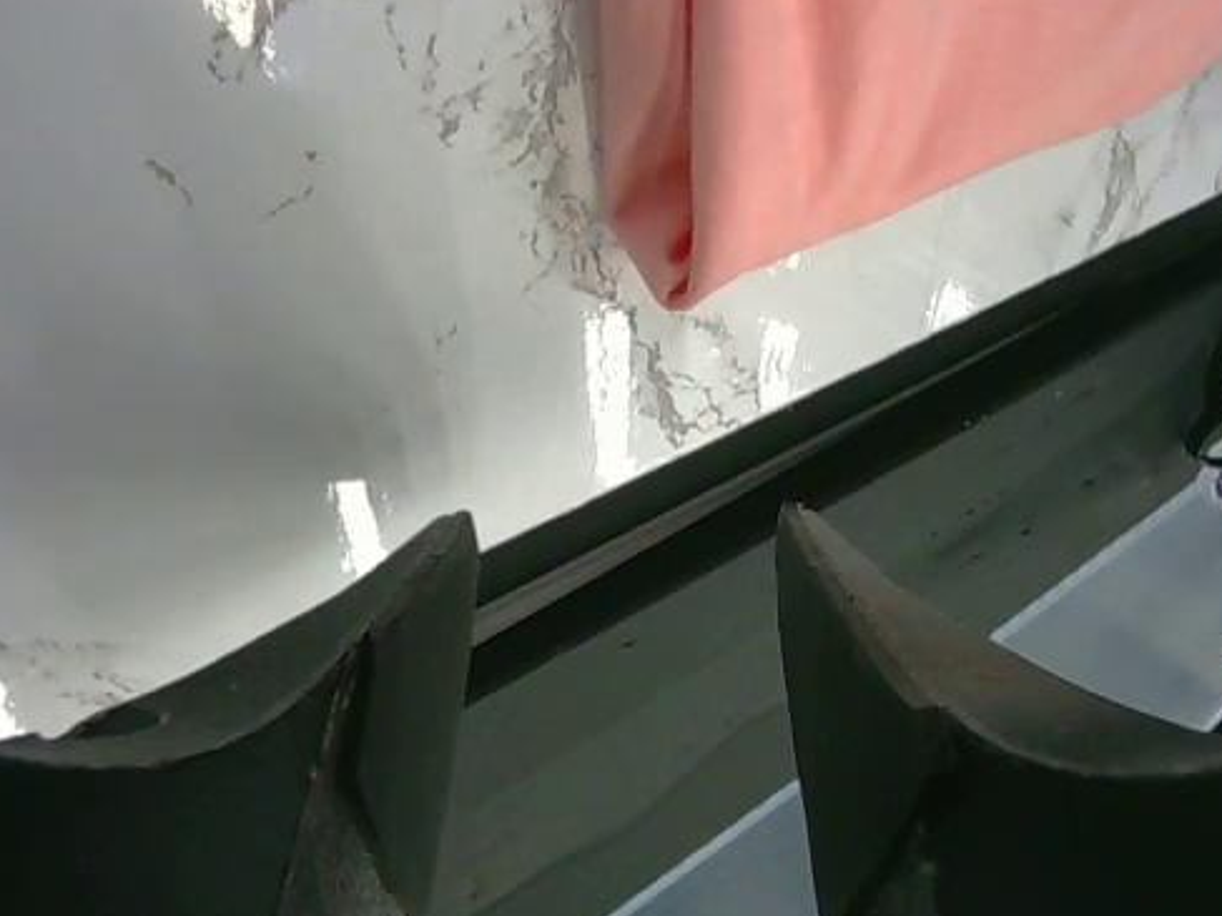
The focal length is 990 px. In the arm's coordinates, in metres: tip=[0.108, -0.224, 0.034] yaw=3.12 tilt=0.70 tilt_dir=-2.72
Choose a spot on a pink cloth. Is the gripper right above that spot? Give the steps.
Pink cloth: at (864, 8)
Going straight down, the gripper lands at: (524, 452)
Error right in the image ≈ 0.049 m
Error up in the image ≈ 0.069 m
Image right, in the arm's axes = (cos(yaw), sin(yaw)) = (cos(3.12), sin(3.12)) = (-1.000, 0.022)
Image up, in the arm's axes = (-sin(yaw), cos(yaw)) = (-0.022, -1.000)
Move = error right × image right + error up × image up = 0.049 × (-1.000, 0.022) + 0.069 × (-0.022, -1.000) = (-0.051, -0.068) m
New position = tip + move = (0.108, -0.224) + (-0.051, -0.068) = (0.057, -0.292) m
Length of the move = √((-0.051)² + (-0.068)²) = 0.085 m
Lined up (within 0.02 m)? 0.085 ≥ 0.02, so no
